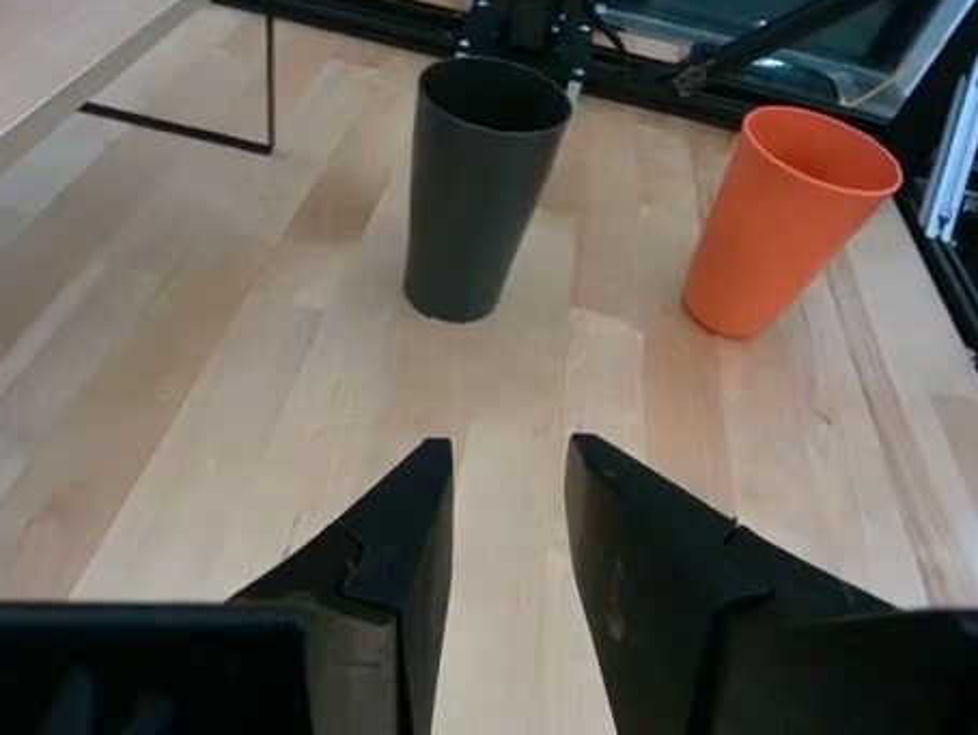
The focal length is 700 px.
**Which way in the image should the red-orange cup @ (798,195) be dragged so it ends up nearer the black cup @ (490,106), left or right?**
left

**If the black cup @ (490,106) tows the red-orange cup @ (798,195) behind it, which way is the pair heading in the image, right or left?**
left

